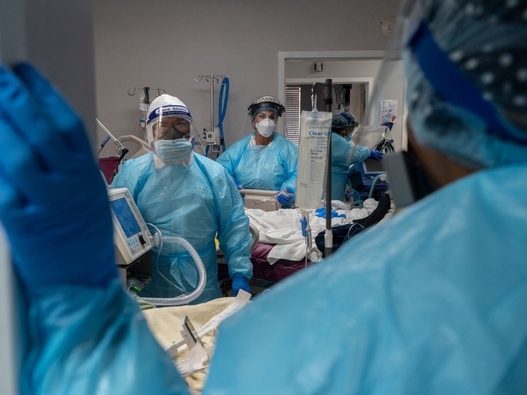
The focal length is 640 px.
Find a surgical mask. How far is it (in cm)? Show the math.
Location: (173, 150)
Edge pixels: (155, 149), (191, 150)
Span in the image = sqrt((191 - 155)^2 + (150 - 149)^2) = 36 px
Actual span ≈ 15.2 cm
Distance = focal length * actual span / span in the image = 640 * 15.2 / 36 = 270.2 cm
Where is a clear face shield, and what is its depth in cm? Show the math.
Location: (171, 138)
Edge pixels: (161, 114), (183, 163)
Span in the image = sqrt((183 - 161)^2 + (163 - 114)^2) = 54 px
Actual span ≈ 22.7 cm
Distance = focal length * actual span / span in the image = 640 * 22.7 / 54 = 269.0 cm
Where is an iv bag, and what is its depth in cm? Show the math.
Location: (312, 159)
Edge pixels: (306, 210), (316, 110)
Span in the image = sqrt((316 - 306)^2 + (210 - 110)^2) = 100 px
Actual span ≈ 32.4 cm
Distance = focal length * actual span / span in the image = 640 * 32.4 / 100 = 207.4 cm
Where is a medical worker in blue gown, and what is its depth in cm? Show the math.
Location: (187, 207)
Edge pixels: (154, 99), (214, 297)
Span in the image = sqrt((214 - 154)^2 + (297 - 99)^2) = 207 px
Actual span ≈ 86.4 cm
Distance = focal length * actual span / span in the image = 640 * 86.4 / 207 = 267.1 cm
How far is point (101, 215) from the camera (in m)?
1.292
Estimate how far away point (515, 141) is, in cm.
124.4
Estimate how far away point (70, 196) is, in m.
1.255
